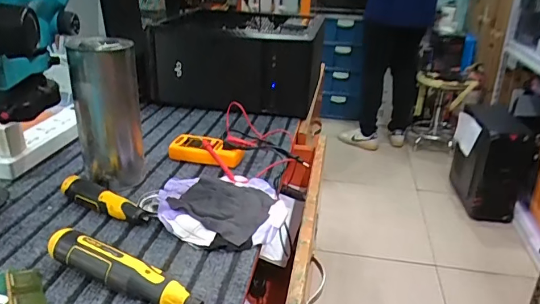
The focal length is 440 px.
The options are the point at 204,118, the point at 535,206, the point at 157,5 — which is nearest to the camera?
the point at 204,118

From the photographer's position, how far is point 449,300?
1.506m

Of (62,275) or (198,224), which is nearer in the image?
(62,275)

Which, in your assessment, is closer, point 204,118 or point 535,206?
point 204,118

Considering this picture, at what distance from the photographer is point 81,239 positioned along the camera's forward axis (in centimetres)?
45.4

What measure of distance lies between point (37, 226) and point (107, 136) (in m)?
0.150

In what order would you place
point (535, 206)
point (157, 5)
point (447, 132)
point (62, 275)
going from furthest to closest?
point (447, 132) > point (535, 206) > point (157, 5) > point (62, 275)

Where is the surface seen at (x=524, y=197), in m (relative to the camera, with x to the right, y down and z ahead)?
(1.156, 0.208, 1.990)

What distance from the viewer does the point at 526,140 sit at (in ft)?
6.238

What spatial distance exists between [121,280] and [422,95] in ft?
8.589

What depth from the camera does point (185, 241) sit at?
20.54 inches

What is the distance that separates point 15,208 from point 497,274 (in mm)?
1598

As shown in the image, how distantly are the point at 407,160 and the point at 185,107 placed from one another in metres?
1.707

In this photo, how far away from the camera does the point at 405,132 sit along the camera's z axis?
8.900 feet

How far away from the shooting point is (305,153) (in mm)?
852

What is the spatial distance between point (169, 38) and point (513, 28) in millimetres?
2042

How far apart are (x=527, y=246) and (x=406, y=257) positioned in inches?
19.29

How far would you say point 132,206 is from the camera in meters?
0.558

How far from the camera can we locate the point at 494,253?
1.721 m

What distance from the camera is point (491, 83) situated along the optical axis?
96.68 inches

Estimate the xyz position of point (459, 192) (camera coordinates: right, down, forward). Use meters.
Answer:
(0.883, 0.187, 2.045)

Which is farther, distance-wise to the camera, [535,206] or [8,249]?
[535,206]

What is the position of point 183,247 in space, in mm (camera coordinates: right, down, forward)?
(-102, 112, 516)
